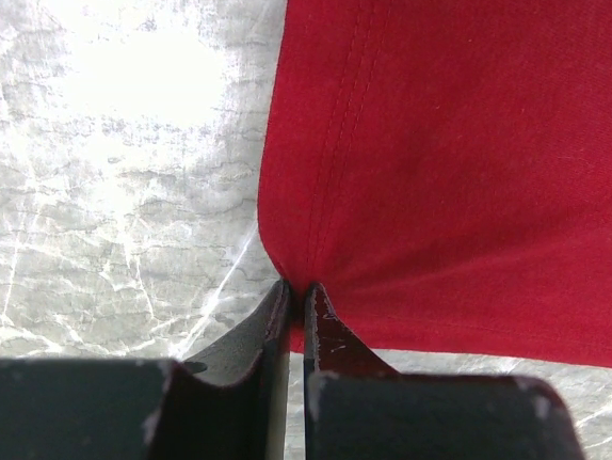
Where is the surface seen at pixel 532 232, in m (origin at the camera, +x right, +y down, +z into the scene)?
(0.076, 0.001, 0.138)

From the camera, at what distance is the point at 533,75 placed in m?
0.111

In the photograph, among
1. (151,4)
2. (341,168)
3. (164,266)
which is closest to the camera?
(151,4)

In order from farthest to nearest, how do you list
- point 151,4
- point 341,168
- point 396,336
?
point 396,336
point 341,168
point 151,4

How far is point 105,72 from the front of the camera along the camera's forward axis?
0.357ft

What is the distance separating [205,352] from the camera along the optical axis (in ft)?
0.278

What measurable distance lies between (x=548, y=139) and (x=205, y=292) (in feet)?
0.404

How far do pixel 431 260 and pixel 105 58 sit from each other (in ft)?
0.373

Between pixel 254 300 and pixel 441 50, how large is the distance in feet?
0.334

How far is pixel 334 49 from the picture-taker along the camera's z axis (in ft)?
0.349

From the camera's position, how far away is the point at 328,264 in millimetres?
141

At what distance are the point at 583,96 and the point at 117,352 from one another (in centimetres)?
18.5

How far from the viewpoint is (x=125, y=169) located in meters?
0.124

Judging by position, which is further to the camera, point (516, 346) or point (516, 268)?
point (516, 346)

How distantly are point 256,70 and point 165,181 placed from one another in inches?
1.70

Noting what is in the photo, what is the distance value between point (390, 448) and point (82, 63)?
4.57 inches

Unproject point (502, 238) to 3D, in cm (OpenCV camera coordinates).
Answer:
(6.6, 0.3, 13.8)

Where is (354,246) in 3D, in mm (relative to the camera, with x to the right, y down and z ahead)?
(16, 5, 138)

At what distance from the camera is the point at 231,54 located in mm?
107

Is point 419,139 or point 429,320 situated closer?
point 419,139

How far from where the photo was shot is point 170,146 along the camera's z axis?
0.120 metres

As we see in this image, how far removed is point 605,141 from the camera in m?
0.122

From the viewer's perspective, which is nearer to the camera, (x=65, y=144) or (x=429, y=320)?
(x=65, y=144)
